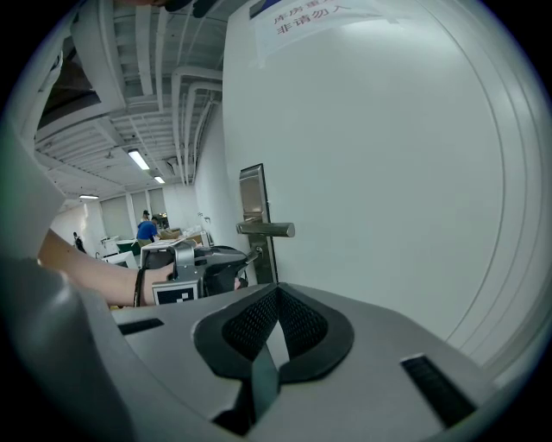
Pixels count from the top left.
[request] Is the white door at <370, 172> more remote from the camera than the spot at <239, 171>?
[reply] No.
